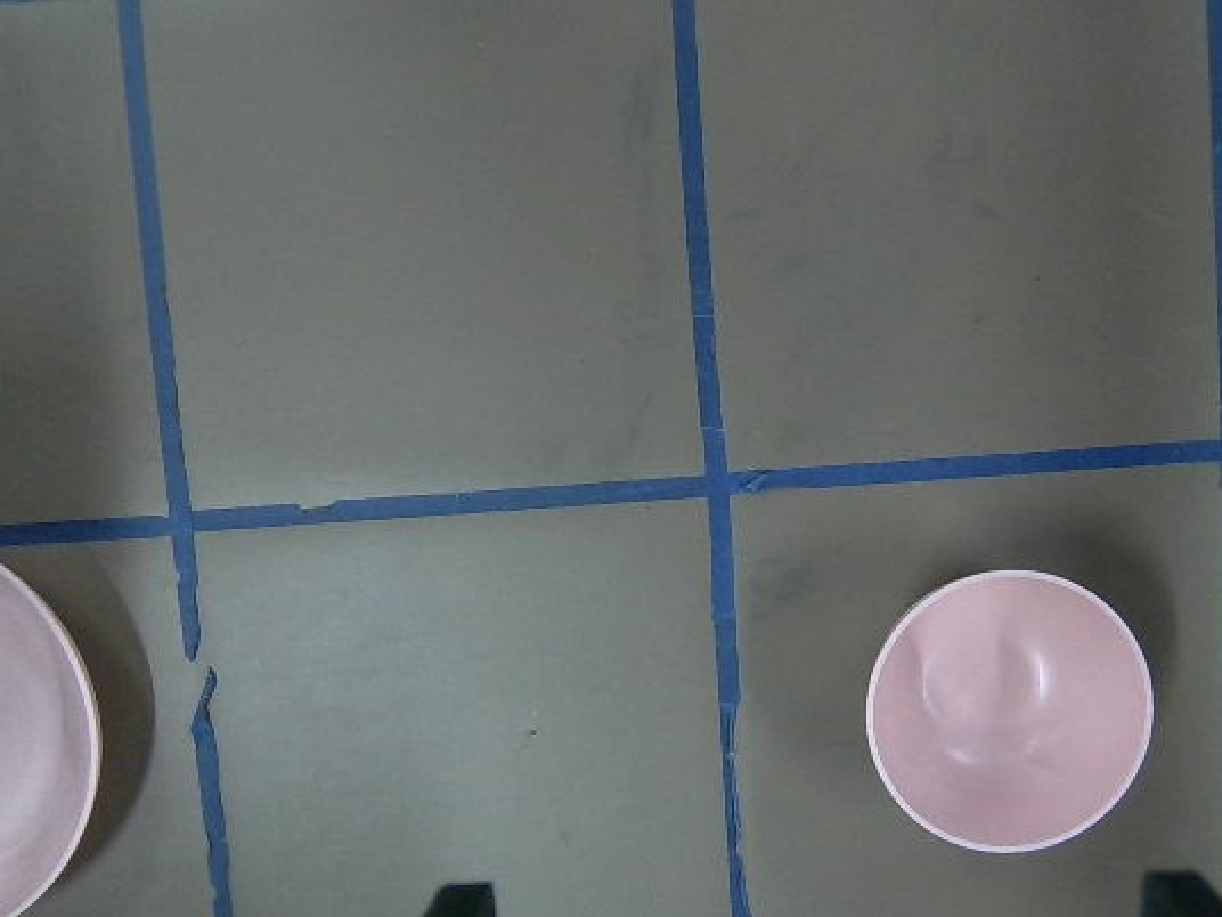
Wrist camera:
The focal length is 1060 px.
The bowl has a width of 12 centimetres.
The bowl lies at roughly 48 centimetres from the camera.
